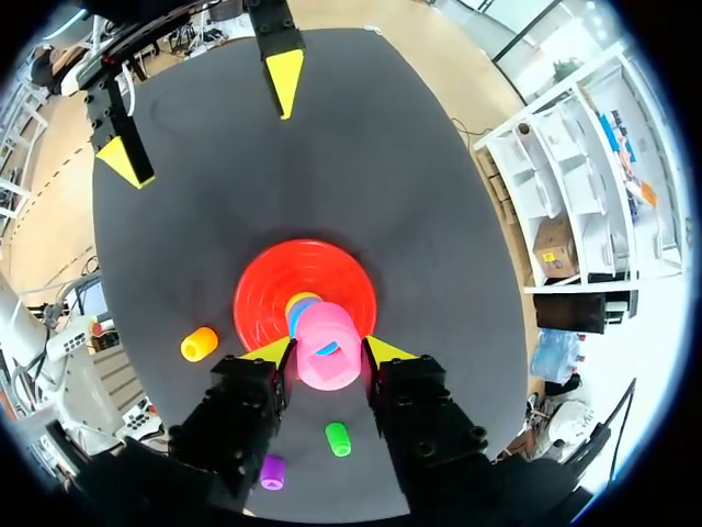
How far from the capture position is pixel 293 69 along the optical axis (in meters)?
0.086

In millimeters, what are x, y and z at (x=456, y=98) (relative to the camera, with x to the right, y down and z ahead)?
(936, -1240, 1321)

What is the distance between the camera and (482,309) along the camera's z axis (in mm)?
339

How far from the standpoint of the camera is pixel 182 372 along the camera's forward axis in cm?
23.7

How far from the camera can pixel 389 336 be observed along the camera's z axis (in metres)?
0.300

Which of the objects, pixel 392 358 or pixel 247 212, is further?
pixel 247 212

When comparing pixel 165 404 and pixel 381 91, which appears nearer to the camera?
pixel 165 404

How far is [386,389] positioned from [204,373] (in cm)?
28.5

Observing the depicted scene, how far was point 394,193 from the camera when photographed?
1.053ft

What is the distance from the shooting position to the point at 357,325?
26.8 cm

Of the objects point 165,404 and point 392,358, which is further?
point 165,404

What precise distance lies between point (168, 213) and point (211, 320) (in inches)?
6.17

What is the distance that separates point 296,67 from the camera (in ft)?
0.279

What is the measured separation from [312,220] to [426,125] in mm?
279

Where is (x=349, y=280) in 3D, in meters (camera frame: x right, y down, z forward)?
(0.014, 0.028, 0.271)

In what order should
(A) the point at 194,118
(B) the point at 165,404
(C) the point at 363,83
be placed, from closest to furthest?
(B) the point at 165,404, (A) the point at 194,118, (C) the point at 363,83

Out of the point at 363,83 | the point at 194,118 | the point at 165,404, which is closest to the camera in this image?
the point at 165,404

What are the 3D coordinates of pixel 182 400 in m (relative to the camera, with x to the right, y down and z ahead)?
(-0.222, 0.207, 0.230)

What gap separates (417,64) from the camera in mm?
1302

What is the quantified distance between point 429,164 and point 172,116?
0.442 m

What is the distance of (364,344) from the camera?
0.103m

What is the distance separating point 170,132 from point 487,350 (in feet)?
2.178

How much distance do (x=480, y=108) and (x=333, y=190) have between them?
1997 millimetres
